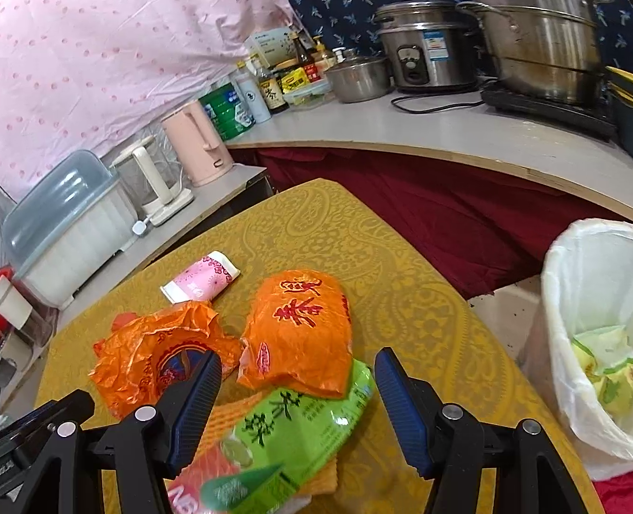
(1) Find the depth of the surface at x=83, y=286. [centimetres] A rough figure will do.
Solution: 61 centimetres
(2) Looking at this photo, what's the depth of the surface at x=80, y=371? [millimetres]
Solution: 318 millimetres
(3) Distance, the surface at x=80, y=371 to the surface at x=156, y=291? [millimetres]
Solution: 193 millimetres
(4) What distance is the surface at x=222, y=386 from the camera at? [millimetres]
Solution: 234 millimetres
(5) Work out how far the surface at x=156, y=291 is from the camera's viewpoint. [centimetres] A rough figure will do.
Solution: 40 centimetres
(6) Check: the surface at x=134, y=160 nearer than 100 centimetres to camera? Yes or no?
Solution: yes
